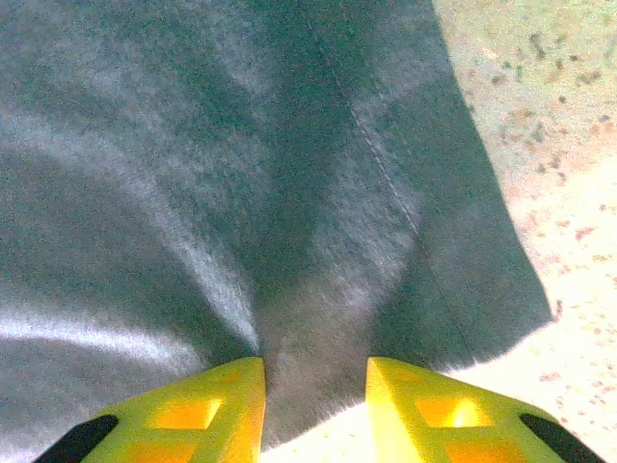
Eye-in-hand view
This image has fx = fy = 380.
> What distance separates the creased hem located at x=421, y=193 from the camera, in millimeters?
84 mm
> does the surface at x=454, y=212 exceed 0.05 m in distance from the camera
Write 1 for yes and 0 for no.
1
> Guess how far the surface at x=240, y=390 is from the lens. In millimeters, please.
72 mm
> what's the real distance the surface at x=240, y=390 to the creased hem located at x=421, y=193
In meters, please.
0.056 m
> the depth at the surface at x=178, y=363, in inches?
3.6 in
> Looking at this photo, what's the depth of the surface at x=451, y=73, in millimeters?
75 mm
